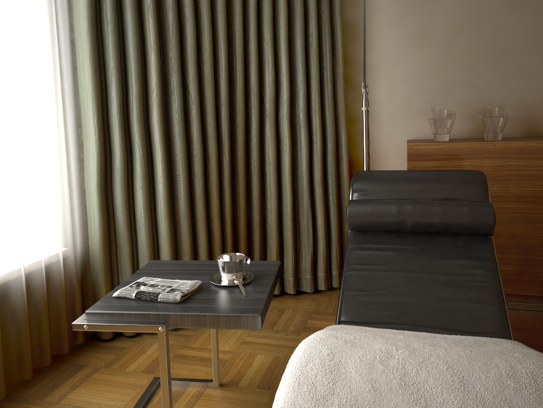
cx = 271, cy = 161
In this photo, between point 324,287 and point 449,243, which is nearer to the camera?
point 449,243

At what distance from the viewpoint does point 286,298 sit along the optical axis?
2.77 metres

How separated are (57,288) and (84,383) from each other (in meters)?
0.42

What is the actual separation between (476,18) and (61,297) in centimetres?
271

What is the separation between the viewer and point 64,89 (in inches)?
83.0

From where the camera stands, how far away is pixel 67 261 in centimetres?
217

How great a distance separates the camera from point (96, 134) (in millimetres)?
2183

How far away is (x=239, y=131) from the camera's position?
8.49 feet

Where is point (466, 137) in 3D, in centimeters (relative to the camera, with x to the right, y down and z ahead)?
(120, -15, 289)

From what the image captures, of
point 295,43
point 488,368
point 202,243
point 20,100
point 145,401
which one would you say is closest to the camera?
point 488,368

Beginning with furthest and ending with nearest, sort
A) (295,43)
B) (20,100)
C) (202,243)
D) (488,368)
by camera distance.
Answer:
(295,43)
(202,243)
(20,100)
(488,368)

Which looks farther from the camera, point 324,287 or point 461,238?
point 324,287

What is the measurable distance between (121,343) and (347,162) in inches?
62.9

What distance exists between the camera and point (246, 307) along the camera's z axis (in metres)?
1.34

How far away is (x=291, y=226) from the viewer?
275 cm

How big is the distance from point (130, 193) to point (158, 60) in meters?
0.67

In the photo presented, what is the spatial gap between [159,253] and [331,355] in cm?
147

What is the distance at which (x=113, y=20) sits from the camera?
2177 millimetres

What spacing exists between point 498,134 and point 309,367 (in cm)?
200

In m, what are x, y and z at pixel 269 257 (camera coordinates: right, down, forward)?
(-0.01, 0.57, 2.77)

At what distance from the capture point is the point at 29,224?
6.38 ft

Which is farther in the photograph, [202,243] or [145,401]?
[202,243]

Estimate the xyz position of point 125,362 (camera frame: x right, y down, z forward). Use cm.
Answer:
(-65, 89, 208)
